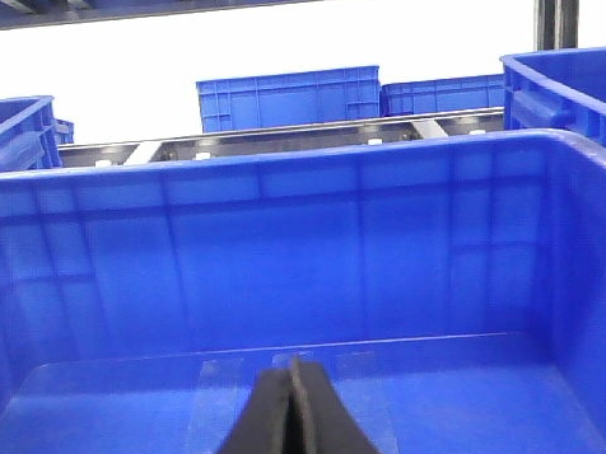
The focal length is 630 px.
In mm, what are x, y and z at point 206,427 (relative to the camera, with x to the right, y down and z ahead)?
(-65, 136, 421)

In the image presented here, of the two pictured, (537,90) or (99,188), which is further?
(537,90)

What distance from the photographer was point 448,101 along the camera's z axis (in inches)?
71.90

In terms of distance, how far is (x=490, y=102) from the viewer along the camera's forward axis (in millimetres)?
1819

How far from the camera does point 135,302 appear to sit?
478 mm

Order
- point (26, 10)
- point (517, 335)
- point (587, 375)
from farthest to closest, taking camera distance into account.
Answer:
point (26, 10) → point (517, 335) → point (587, 375)

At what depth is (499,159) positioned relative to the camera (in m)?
0.444

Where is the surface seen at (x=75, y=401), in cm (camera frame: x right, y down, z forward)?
(-16.7, 12.8, 45.4)

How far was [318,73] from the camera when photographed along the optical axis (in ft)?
4.837

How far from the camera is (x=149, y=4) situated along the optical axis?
1994 millimetres

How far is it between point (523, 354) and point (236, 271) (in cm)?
22.2

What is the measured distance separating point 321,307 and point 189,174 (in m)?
0.143

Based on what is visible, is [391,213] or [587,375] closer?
[587,375]

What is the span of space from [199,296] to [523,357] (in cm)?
24.5

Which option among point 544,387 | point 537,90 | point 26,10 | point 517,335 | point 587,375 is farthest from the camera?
point 26,10

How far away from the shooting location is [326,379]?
4.09 inches

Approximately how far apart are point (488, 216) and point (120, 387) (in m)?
0.299

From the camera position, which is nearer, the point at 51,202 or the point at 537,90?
the point at 51,202

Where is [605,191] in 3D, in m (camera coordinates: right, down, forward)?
(0.174, -0.020, 0.371)

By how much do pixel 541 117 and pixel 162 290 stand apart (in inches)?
15.24

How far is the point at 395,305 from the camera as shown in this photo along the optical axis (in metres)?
0.484

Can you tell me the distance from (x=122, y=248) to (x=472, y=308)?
26.9 cm

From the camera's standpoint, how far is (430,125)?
108.8 cm
